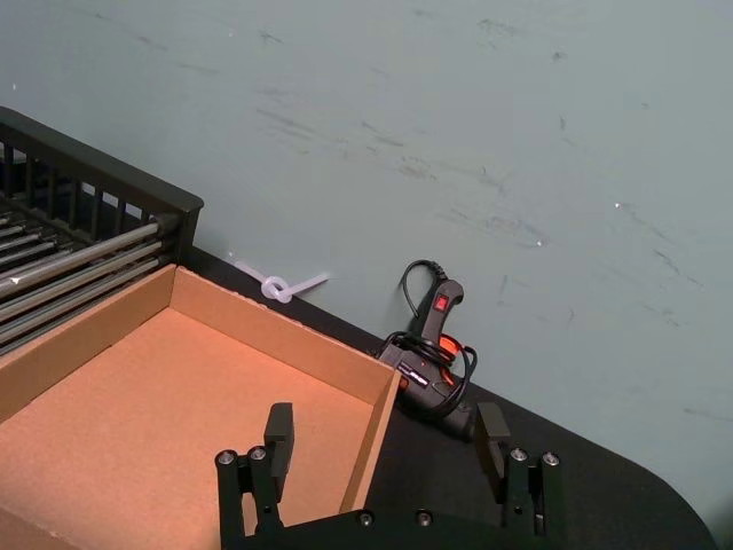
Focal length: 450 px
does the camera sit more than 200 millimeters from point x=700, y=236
Yes.
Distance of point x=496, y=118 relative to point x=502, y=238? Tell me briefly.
About 96 millimeters.
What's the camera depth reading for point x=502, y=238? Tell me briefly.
Looks like 376 millimeters.
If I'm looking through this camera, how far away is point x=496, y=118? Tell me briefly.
It's 346 millimeters away.
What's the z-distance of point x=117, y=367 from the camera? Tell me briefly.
Roughly 301 millimeters.
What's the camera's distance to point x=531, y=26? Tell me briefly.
That's 319 millimeters.
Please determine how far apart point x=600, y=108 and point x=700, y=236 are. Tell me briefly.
Around 122 millimeters.
